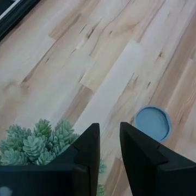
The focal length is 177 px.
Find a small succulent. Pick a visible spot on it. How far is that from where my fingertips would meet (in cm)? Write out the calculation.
Where the fingertips would meet: at (109, 130), depth ~ 11.0 cm
Small succulent: at (34, 144), depth ~ 17.5 cm
Forward = object depth - fingertip depth = 17.5 - 11.0 = 6.5 cm
Right of the fingertips ~ -6.8 cm
Down from the fingertips ~ 2.5 cm
Total distance = sqrt(forward**2 + right**2 + down**2) = sqrt(6.5**2 + (-6.8)**2 + 2.5**2) = 9.7 cm
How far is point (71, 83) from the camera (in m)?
0.347
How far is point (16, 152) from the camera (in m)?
0.173
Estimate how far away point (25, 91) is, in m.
0.335
